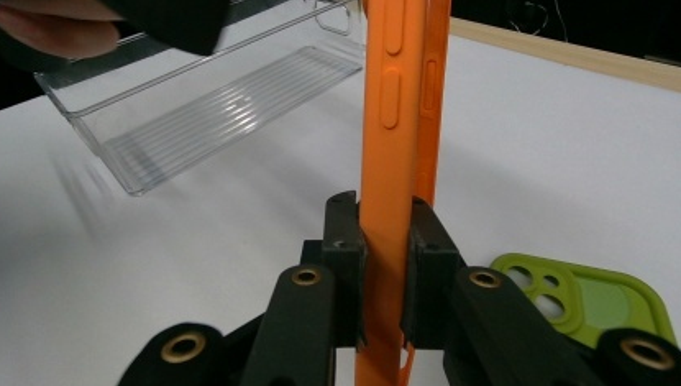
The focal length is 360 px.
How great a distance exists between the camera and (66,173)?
0.298 meters

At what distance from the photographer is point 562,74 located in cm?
32.8

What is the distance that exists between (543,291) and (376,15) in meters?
0.159

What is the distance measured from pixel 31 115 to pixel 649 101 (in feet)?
1.920

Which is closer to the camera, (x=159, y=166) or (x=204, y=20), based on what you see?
(x=204, y=20)

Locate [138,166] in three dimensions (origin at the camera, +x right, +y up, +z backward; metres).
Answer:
(-0.165, 0.022, -0.289)

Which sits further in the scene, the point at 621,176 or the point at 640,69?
the point at 640,69

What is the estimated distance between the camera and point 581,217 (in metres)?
0.212

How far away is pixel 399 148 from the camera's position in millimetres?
74

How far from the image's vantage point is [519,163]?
251mm

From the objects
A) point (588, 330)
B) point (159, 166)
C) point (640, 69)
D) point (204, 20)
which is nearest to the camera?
point (204, 20)

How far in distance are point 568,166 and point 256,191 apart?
218 mm

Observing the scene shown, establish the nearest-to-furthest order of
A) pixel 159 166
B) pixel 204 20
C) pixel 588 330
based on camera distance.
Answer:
pixel 204 20
pixel 588 330
pixel 159 166

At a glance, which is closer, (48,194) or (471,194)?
(471,194)

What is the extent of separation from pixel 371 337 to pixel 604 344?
0.157ft

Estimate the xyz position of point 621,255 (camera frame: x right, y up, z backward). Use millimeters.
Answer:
(152, -34, -192)

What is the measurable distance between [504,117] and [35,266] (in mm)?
356

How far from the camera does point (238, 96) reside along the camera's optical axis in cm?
35.7

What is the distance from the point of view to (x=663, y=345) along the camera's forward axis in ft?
0.174

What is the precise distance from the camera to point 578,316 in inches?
6.31

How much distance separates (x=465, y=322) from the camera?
0.202 ft

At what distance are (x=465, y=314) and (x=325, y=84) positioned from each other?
0.322m

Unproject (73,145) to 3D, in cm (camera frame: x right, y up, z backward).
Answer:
(-24.7, 4.4, -32.6)
